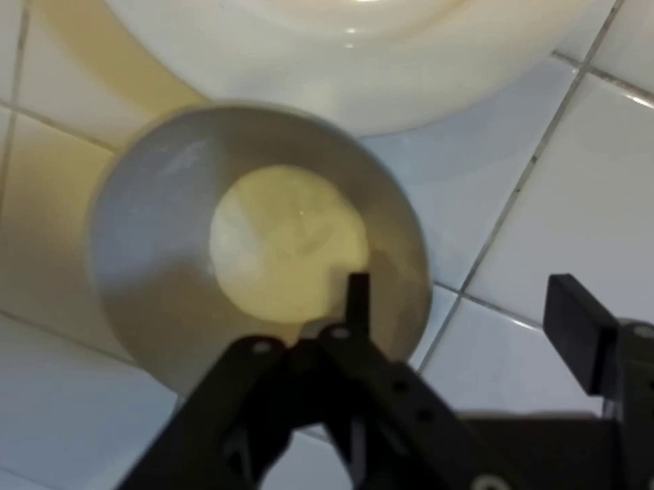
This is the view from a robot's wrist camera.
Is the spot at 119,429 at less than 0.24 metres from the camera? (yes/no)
no
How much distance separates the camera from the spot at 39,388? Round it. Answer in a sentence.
The spot at 39,388 appears at a camera distance of 0.30 metres.
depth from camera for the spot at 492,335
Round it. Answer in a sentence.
The range from the camera to the spot at 492,335 is 0.24 metres.
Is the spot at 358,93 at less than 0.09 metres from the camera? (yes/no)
no
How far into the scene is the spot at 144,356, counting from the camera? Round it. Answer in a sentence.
The picture puts the spot at 144,356 at a depth of 0.21 metres.
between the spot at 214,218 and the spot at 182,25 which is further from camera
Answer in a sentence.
Comparing the spot at 214,218 with the spot at 182,25, the object at greater depth is the spot at 214,218.
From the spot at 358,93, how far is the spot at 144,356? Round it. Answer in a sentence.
The 3D distance between the spot at 358,93 and the spot at 144,356 comes to 0.14 metres.
